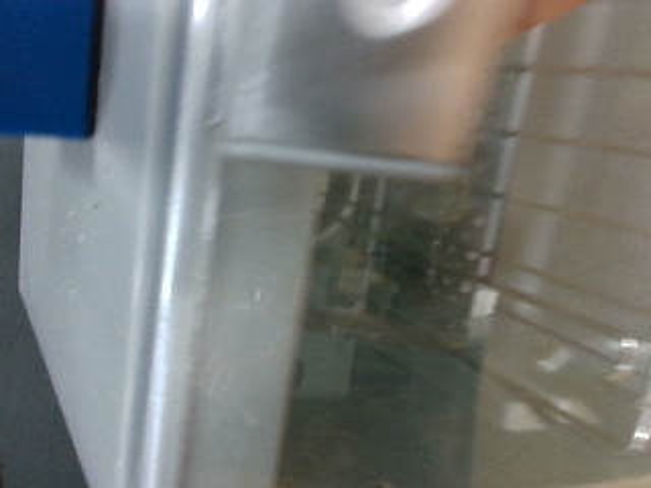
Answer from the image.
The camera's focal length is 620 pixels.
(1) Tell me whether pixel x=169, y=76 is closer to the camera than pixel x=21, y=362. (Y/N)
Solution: Y
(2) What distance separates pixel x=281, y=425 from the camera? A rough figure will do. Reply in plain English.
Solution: 4 inches or so.
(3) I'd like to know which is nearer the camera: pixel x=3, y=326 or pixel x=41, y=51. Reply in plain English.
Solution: That would be pixel x=41, y=51.
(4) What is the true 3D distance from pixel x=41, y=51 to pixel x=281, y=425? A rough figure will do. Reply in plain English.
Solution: Roughly 3 inches.
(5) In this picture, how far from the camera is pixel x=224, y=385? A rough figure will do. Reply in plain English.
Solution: I'd say 4 inches.
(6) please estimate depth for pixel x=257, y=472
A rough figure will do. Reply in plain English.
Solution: Somewhere near 4 inches.
